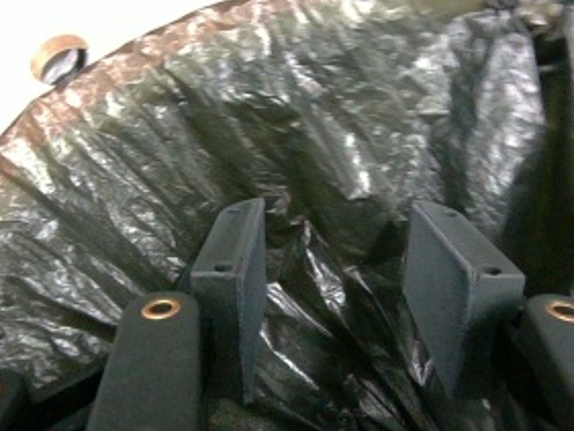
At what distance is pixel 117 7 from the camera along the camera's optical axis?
36.0 centimetres

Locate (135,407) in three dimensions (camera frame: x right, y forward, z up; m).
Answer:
(-0.019, 0.054, -0.024)

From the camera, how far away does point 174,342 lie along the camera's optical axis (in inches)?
2.60

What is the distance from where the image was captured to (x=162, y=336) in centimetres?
6.7

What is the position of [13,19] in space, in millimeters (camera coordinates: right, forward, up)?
(-222, 361, 159)

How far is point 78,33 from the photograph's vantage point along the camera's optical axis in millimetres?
353

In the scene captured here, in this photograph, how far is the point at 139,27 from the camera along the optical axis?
13.86 inches

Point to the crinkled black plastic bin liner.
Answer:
(303,111)

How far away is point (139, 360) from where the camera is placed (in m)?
0.06

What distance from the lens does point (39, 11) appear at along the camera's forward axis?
1.190 ft

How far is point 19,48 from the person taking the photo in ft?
1.15
